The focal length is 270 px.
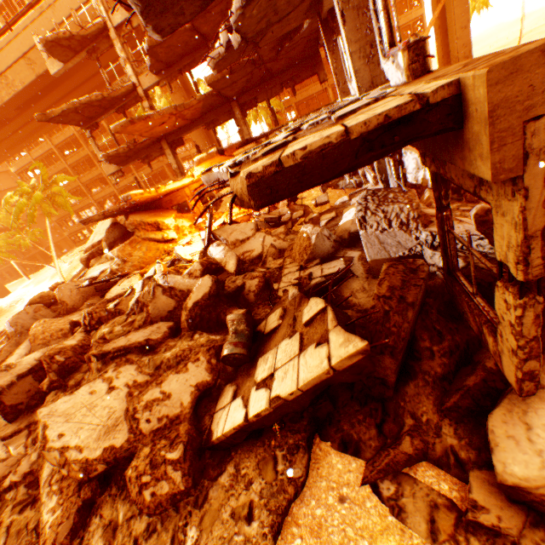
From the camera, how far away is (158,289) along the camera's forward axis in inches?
276

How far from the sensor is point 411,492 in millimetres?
3330

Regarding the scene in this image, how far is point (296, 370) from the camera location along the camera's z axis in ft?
11.6

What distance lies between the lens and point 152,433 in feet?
14.7

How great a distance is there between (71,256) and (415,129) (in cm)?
5542

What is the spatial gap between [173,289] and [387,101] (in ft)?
20.7

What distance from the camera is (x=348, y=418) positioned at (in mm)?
4285

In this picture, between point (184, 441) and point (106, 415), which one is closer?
point (184, 441)

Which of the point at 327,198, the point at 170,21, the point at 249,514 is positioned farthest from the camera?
the point at 327,198

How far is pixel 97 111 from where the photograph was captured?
54.0 feet

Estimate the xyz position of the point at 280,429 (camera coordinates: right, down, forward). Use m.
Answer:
(0.13, 2.49, 4.32)

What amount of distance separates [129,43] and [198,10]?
2496 cm

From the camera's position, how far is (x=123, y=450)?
4.33 meters

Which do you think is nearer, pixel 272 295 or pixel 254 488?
pixel 254 488

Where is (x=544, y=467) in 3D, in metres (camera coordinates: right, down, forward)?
(2.52, 1.80, 2.52)

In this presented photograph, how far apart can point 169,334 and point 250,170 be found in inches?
206

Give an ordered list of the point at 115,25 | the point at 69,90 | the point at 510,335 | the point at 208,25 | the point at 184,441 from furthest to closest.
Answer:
the point at 69,90, the point at 115,25, the point at 208,25, the point at 184,441, the point at 510,335

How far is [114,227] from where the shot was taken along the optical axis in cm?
1727

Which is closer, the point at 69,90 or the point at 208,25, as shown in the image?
the point at 208,25

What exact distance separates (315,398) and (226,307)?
2.92 meters

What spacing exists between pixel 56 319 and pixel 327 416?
12.0 m

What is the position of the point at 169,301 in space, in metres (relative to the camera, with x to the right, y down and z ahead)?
(-2.65, 0.76, 7.03)

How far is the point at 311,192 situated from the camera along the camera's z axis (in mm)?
13156
